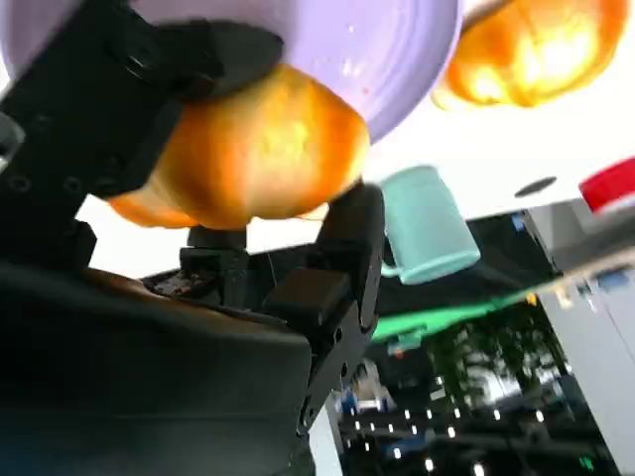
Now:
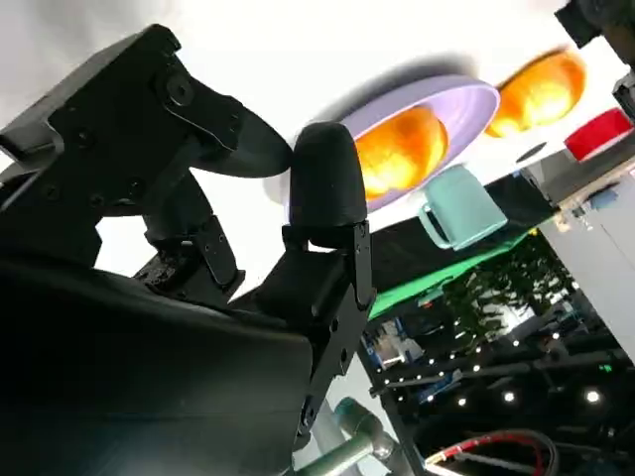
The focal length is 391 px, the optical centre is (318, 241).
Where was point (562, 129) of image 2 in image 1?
[578, 161]
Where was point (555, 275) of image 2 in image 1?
[548, 351]
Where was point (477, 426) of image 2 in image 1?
out of view
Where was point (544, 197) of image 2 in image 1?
[547, 260]
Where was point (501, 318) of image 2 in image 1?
[484, 386]
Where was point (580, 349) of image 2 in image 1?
[563, 437]
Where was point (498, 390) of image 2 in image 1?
[468, 462]
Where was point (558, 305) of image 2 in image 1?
[547, 385]
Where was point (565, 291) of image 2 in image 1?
[556, 371]
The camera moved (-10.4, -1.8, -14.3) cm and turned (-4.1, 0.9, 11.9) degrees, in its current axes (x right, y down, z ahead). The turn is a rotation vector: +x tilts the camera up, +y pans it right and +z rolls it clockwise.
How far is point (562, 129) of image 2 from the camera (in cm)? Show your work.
Same point in image 1: (578, 161)
Lens distortion: small
Without the rotation = (578, 161) rotated by (4.1, -0.9, -11.9) degrees = (550, 80)
Disparity in y = 80 − 129 = -49 px
Pixels from centre = 80 − 241 = -161 px
Depth = (focal length × move down − pixels from centre × move ahead) ÷ disparity = (391 × (-1.8) − (-161) × (-14.3)) ÷ (-49) = (-703.8 − 2302.3) ÷ (-49) = -3006.1 ÷ (-49) = 61.3 cm
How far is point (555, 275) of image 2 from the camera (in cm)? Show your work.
Same point in image 1: (548, 351)
Lens distortion: small
Without the rotation = (548, 351) rotated by (4.1, -0.9, -11.9) degrees = (551, 273)
Disparity in x = 551 − 555 = -4 px, too small to triangulate
Depth by eye ≈ 388.4 cm
